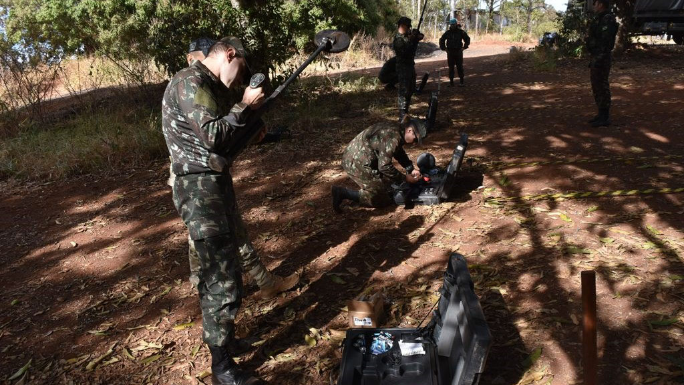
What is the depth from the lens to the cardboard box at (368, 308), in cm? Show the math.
Opposite edges: (348, 310), (383, 310)
True size across the line of sight ≈ 26.5 cm
Apparent size = 383 - 348 = 35 px
Focal length ≈ 450 px
Distance = focal length × true size / apparent size = 450 × 26.5 / 35 = 340.7 cm
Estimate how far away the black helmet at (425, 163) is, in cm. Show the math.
Opposite edges: (426, 152), (426, 174)
True size across the line of sight ≈ 28.5 cm
Apparent size = 174 - 152 = 22 px
Distance = focal length × true size / apparent size = 450 × 28.5 / 22 = 583.0 cm
